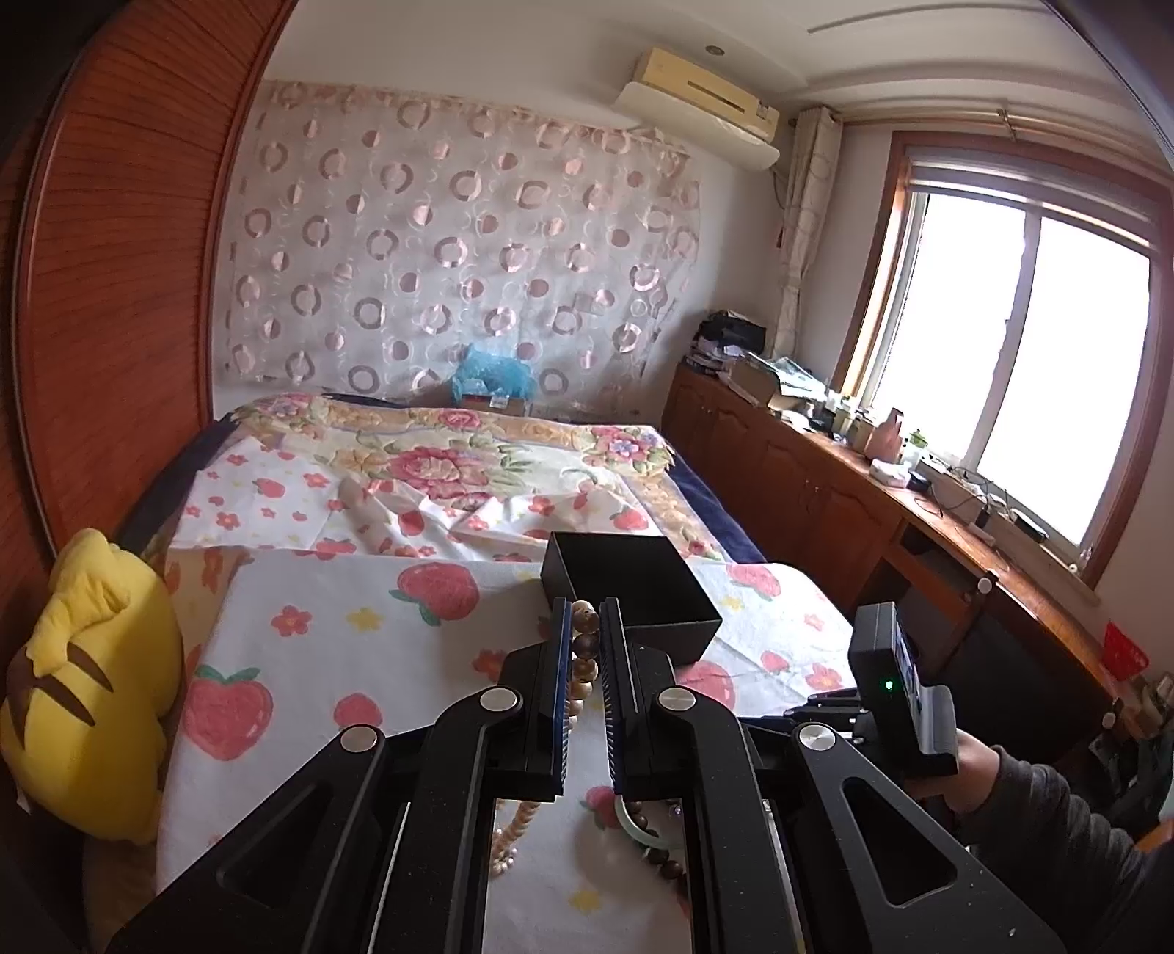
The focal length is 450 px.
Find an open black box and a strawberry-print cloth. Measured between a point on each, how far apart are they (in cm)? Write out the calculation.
Open black box: pixel (638, 588), depth ≈ 46.6 cm
Strawberry-print cloth: pixel (331, 660), depth ≈ 29.0 cm
Offset in the image plane ≈ 25.2 cm
Depth offset = 46.6 - 29.0 = 17.6 cm
Straight-line distance = √(offset in the image plane² + depth offset²) = √(25.2² + 17.6²) = 30.7 cm
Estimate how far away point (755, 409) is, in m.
1.842
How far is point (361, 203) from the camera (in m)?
1.463
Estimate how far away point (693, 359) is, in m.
2.327
